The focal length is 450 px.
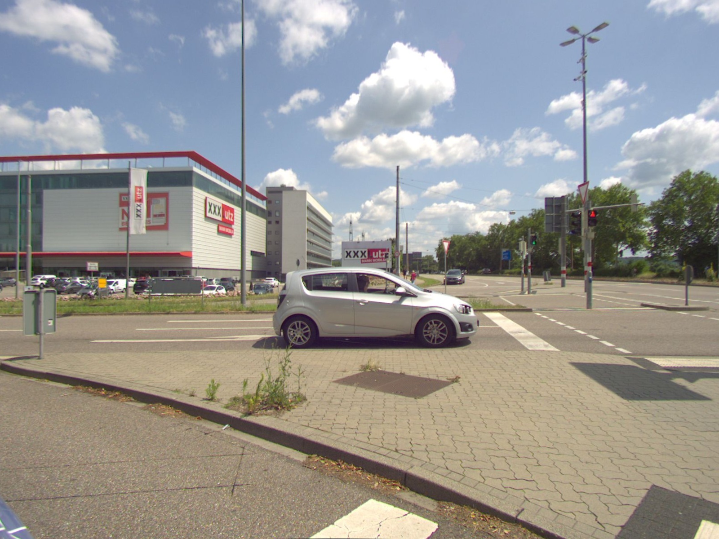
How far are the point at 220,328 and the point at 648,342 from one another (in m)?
9.67

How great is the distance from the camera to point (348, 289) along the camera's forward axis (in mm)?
8308

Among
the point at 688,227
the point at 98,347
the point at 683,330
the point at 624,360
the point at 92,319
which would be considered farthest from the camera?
the point at 688,227

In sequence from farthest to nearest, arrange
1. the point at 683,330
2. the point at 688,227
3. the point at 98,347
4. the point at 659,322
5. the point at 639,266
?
1. the point at 639,266
2. the point at 688,227
3. the point at 659,322
4. the point at 683,330
5. the point at 98,347

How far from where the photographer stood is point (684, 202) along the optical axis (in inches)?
2556

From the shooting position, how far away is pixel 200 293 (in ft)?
53.4

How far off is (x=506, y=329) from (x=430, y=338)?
10.9 ft

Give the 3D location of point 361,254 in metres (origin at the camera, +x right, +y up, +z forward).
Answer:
(0.25, 2.42, 71.86)

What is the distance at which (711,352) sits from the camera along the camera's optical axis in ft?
25.7

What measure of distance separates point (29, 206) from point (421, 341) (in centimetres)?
3851

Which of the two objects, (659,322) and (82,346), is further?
(659,322)

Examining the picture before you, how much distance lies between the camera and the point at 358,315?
8.24 meters

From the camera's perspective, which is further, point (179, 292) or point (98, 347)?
point (179, 292)

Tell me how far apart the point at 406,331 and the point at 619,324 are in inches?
250

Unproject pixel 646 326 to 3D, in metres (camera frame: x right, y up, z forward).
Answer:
(6.64, -1.29, 10.79)

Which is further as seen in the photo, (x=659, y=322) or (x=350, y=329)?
(x=659, y=322)

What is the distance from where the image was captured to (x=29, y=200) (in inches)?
1359

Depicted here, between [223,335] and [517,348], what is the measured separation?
21.0 ft

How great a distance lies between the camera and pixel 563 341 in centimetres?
893

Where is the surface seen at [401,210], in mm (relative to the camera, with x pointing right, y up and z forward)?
(4238, 5850, 46244)

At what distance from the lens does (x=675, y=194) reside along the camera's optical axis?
6497 centimetres

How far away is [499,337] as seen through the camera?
31.7 feet

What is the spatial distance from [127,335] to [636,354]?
35.4 feet
